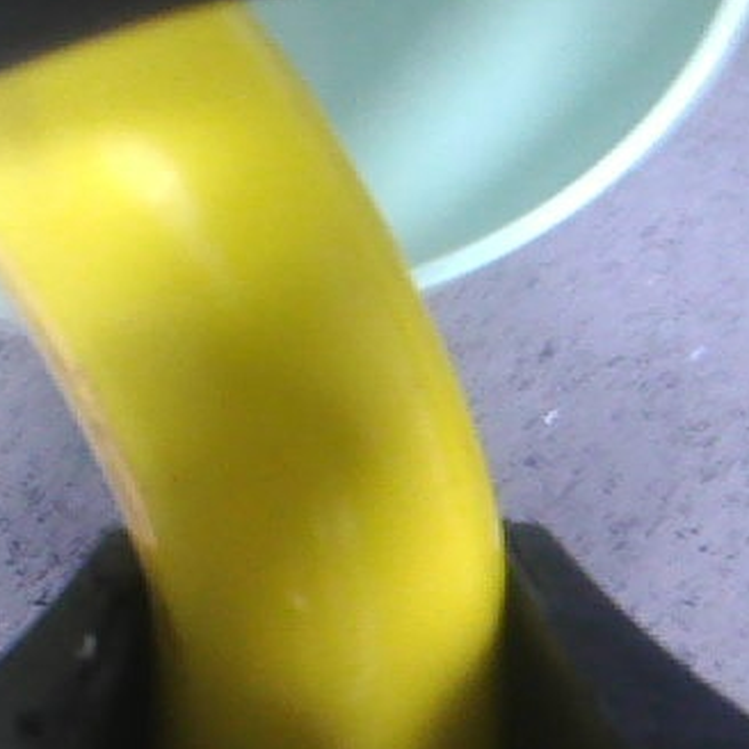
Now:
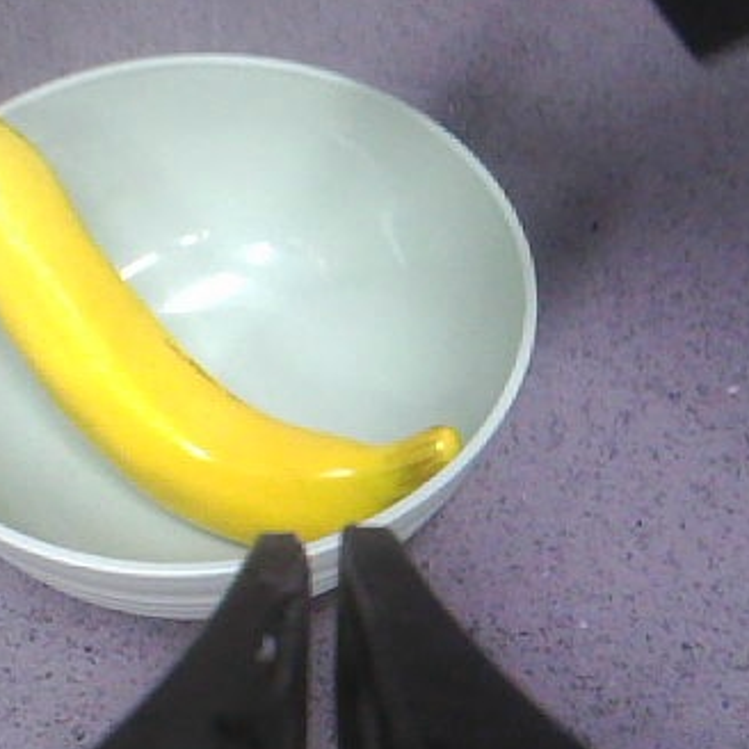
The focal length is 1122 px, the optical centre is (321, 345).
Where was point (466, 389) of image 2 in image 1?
[613, 7]
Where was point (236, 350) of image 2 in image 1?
out of view
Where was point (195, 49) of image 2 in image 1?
out of view
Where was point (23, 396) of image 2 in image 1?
out of view
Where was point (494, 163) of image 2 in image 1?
out of view
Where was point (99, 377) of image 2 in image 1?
out of view
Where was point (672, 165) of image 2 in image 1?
out of view
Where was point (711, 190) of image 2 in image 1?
out of view
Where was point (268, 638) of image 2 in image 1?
on the gripper
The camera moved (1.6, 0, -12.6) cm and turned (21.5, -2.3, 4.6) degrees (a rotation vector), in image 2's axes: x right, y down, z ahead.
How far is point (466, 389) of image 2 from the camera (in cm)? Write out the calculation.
In image 1: (613, 7)
Lens distortion: small
Without the rotation = (613, 7) rotated by (-21.5, 2.3, -4.6) degrees = (638, 413)
Shift in x = 638 - 466 = 172 px
Pixels from centre = 638 - 321 = 317 px
Depth = (focal length * move right - pixels from centre * move ahead) / shift = (1122 * 1.6 - 317 * (-12.6)) / 172 = (1795.2 - (-3994.2)) / 172 = 5789.4 / 172 = 33.7 cm
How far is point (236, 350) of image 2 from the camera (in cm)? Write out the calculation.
In image 1: out of view, so can't triangulate
Depth: about 41.3 cm
